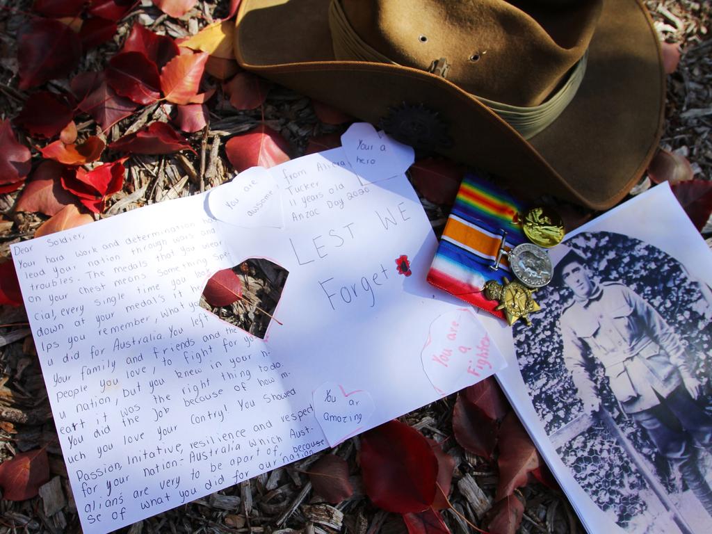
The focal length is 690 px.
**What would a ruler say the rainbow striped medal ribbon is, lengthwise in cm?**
approximately 9.5 cm

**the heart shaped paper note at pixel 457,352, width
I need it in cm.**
approximately 6.5 cm

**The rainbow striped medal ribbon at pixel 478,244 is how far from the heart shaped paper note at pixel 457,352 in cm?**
approximately 8.5 cm

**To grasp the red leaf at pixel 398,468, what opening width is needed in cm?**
approximately 5.4 cm

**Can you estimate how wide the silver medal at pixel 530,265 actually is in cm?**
approximately 3.8 cm

